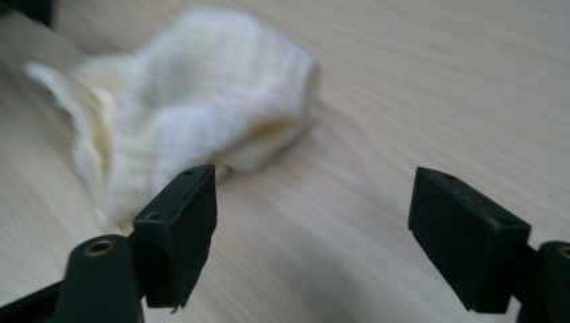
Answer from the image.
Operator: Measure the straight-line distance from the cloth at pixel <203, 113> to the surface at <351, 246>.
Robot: 9.8 centimeters
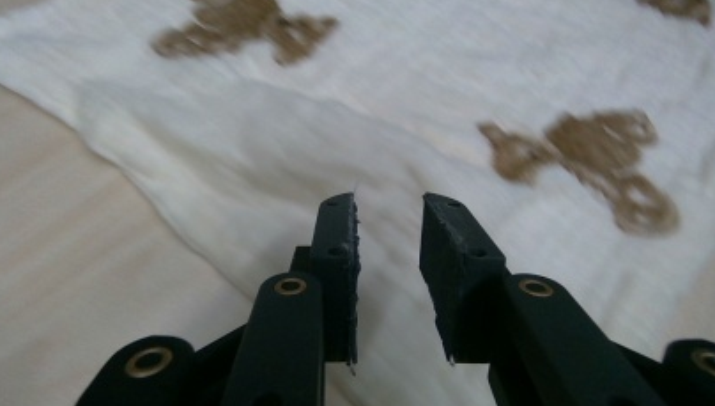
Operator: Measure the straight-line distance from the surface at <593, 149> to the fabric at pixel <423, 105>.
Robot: 7.5 centimeters
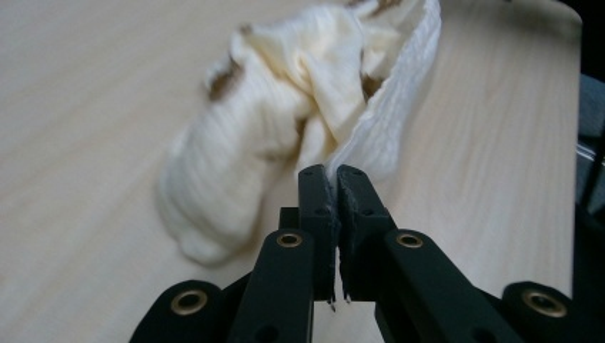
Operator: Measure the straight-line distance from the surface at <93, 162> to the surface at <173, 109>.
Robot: 5.3 centimeters
